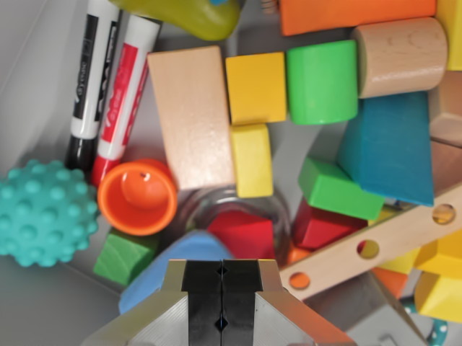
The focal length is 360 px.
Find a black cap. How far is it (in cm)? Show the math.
Pixel: (81, 153)
Endpoints: (78, 168), (82, 139)
Size in pixels = sqrt((82 - 78)^2 + (168 - 139)^2) = 29 px
Actual size ≈ 2.1 cm
Depth = focal length * actual size / size in pixels = 360 * 2.1 / 29 = 26.1 cm
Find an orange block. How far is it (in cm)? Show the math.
Pixel: (302, 16)
Endpoints: (281, 18), (417, 18)
Size in pixels = 417 - 281 = 136 px
Actual size ≈ 8.1 cm
Depth = focal length * actual size / size in pixels = 360 * 8.1 / 136 = 21.4 cm
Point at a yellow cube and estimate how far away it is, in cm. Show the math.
Pixel: (255, 76)
Endpoints: (254, 55), (260, 122)
Size in pixels = sqrt((260 - 254)^2 + (122 - 55)^2) = 67 px
Actual size ≈ 4.0 cm
Depth = focal length * actual size / size in pixels = 360 * 4.0 / 67 = 21.5 cm
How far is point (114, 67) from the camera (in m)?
0.247
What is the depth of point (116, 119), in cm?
24.0
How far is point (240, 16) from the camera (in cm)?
23.7
